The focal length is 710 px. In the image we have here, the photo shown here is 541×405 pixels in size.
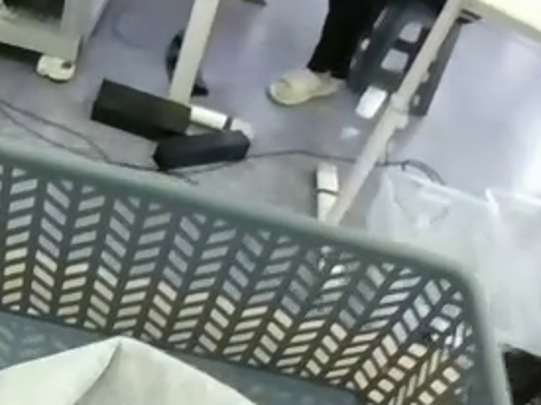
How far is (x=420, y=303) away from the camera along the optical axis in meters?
0.40

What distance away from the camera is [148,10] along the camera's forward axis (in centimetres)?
246.0

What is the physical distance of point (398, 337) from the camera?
416 mm

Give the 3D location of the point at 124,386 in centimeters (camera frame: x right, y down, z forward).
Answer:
(-6.2, 7.9, 29.5)

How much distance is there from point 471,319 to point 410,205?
5.562 feet

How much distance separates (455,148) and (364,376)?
220.9 centimetres

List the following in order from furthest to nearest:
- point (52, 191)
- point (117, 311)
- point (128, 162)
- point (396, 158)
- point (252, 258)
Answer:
point (396, 158), point (128, 162), point (117, 311), point (252, 258), point (52, 191)

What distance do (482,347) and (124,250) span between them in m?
0.20

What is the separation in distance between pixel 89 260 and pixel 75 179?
0.182 ft

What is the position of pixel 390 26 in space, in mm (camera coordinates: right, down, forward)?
(405, -591, 2330)

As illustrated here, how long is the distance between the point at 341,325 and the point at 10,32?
5.765 feet

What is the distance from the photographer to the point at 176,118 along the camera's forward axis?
196.6 cm

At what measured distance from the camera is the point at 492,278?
1896 mm

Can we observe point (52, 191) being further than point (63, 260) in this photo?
No

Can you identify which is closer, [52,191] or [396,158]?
[52,191]

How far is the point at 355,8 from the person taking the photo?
2262 mm

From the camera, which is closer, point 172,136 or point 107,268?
point 107,268

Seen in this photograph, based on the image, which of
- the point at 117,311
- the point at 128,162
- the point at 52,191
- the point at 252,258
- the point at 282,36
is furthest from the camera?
the point at 282,36

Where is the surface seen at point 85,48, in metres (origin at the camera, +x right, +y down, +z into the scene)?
(-0.569, -0.495, 2.166)

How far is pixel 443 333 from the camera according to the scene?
0.39m

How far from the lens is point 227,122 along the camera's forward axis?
2093 mm

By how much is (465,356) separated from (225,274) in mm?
137

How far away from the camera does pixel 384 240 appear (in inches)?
14.78
